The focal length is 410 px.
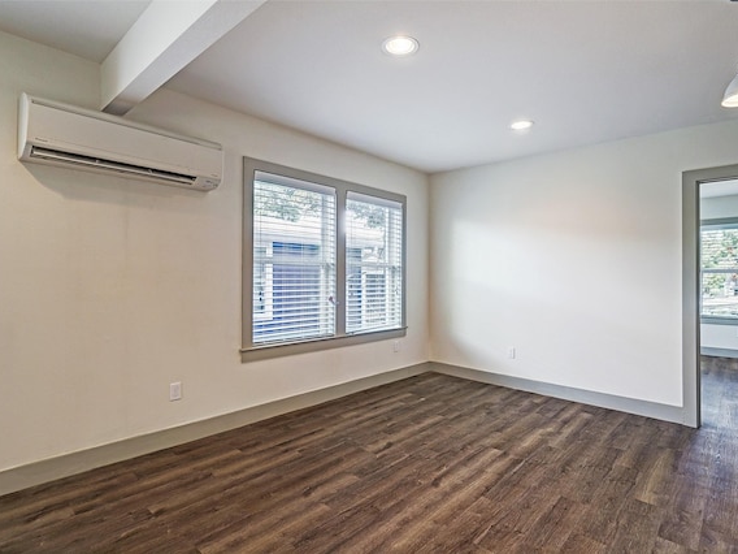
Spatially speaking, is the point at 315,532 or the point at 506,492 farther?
the point at 506,492

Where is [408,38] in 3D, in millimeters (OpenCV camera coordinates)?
(220, -1324, 2276)

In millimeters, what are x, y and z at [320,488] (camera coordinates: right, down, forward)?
(-291, 1258, 2442)

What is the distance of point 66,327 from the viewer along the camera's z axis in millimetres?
2515

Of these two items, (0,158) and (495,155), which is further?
(495,155)

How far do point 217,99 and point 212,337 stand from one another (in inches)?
71.7

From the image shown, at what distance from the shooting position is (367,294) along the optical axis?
15.3 feet

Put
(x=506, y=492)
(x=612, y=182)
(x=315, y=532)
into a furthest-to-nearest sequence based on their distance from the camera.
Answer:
(x=612, y=182) → (x=506, y=492) → (x=315, y=532)

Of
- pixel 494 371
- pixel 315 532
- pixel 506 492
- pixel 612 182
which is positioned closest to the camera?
pixel 315 532

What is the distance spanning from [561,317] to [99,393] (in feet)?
13.6

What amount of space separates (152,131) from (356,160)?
7.22 ft

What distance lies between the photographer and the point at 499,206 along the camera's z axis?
15.7ft

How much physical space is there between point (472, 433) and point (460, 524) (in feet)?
4.22

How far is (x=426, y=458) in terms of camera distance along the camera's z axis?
2.87 metres

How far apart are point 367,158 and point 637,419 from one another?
367 centimetres

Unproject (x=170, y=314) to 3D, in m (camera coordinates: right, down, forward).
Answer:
(-1.44, 0.27, 2.97)

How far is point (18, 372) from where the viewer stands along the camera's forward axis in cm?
235

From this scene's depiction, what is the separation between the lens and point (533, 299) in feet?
14.9

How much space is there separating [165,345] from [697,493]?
352 cm

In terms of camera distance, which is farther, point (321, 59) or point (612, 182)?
point (612, 182)

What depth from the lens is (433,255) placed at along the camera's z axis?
5.42 metres

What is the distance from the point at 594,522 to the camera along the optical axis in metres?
2.14

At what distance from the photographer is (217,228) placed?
3.24 meters
